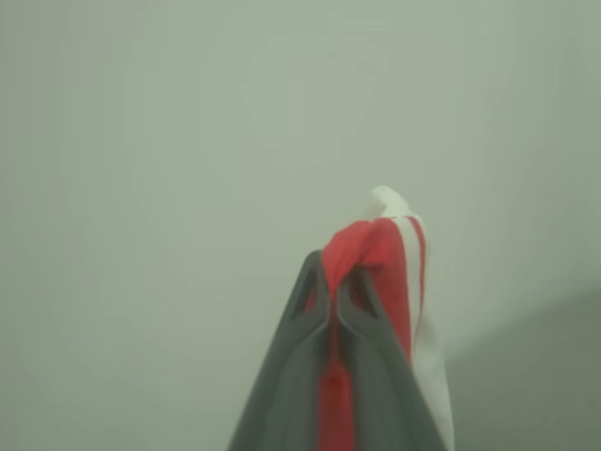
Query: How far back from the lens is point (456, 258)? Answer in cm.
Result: 71.7
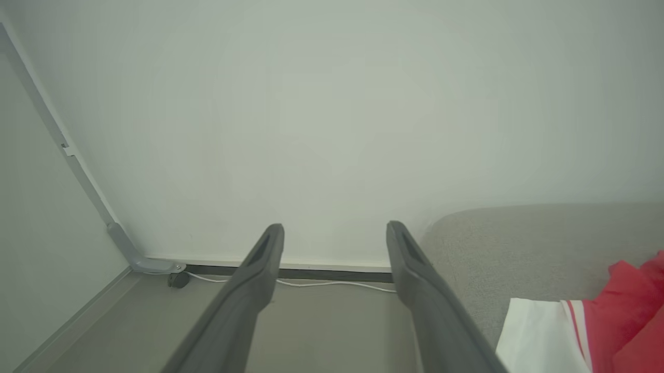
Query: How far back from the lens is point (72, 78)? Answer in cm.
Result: 63.3
